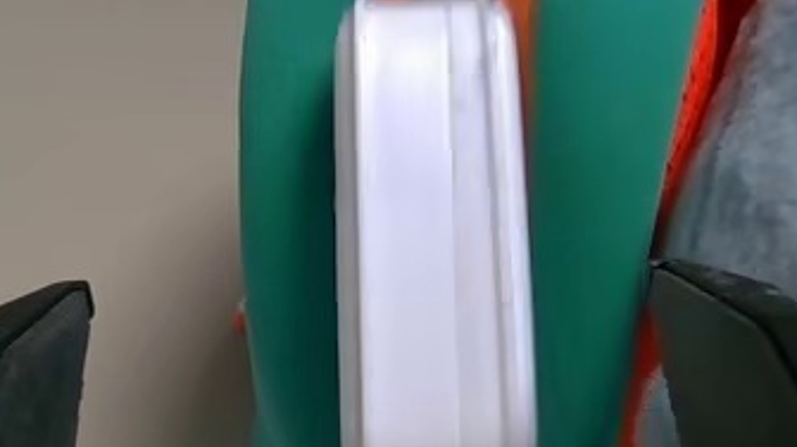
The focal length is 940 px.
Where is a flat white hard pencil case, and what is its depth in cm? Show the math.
Position in the image: (438, 255)
Edge pixels: (335, 259), (526, 254)
Apparent size = √((526 - 335)² + (259 - 254)²) = 191 px
Actual size ≈ 3.0 cm
Depth = focal length × actual size / apparent size = 940 × 3.0 / 191 = 14.8 cm
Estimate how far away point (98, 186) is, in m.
0.494
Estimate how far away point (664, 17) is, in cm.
15.8
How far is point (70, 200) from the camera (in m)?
0.479
